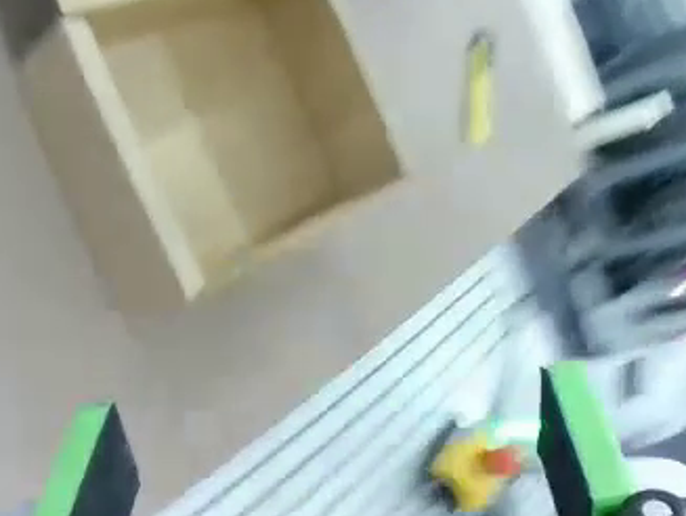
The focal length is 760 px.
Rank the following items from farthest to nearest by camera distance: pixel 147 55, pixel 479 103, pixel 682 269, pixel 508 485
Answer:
pixel 682 269, pixel 508 485, pixel 479 103, pixel 147 55

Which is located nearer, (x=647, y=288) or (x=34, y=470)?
(x=34, y=470)

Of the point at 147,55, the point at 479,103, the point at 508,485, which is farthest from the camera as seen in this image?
the point at 508,485

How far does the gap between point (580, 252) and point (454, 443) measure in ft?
6.913

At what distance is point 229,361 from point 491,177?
41.6 cm

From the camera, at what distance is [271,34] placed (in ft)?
2.056

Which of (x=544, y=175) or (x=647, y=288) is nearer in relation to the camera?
(x=544, y=175)

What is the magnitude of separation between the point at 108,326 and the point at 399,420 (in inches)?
18.28

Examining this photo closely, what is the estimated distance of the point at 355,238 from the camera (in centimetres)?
66.9

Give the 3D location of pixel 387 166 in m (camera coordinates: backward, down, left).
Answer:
(-0.609, -0.073, -0.036)

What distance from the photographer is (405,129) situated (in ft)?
2.435

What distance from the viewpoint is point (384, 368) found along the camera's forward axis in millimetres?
866

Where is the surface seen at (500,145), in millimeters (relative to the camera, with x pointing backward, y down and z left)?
(-861, -128, -183)

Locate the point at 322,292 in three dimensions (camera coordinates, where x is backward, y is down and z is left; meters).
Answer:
(-0.630, 0.029, 0.017)

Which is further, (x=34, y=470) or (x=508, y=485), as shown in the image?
(x=508, y=485)

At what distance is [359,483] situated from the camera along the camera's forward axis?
2.662ft

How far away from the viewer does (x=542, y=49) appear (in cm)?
98.0

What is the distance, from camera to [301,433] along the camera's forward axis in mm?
764

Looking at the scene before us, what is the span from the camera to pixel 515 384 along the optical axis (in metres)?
0.990

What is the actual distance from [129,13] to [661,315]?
2.596m

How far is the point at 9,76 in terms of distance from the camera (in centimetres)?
45.7

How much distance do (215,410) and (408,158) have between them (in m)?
0.245

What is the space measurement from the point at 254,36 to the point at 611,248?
92.49 inches
